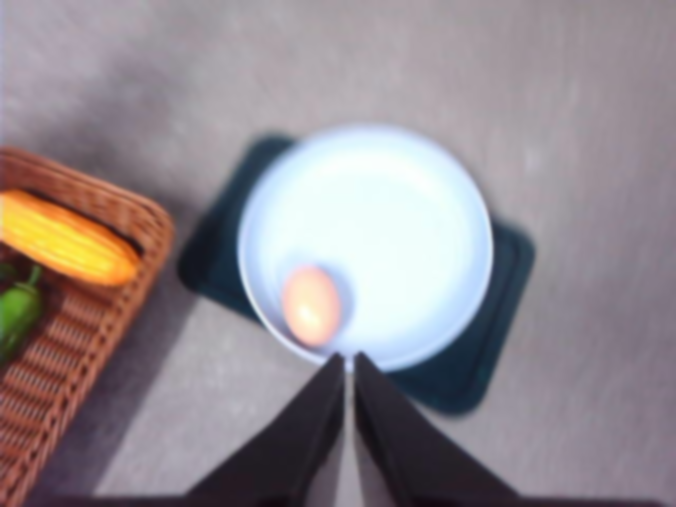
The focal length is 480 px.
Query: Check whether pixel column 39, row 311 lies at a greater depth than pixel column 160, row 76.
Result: No.
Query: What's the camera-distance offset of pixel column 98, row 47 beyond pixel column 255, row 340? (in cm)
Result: Roughly 12cm.
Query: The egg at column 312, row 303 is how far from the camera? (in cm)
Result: Roughly 34cm.
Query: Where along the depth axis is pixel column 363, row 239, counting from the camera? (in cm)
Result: Roughly 40cm.
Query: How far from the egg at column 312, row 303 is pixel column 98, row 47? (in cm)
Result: Roughly 38cm.
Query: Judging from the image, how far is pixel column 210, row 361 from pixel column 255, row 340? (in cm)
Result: Roughly 4cm.
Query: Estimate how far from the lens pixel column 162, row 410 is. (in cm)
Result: Roughly 36cm.
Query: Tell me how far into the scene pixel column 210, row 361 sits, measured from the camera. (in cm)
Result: Roughly 38cm.
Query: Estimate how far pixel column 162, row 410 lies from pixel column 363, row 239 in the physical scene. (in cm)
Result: Roughly 20cm.
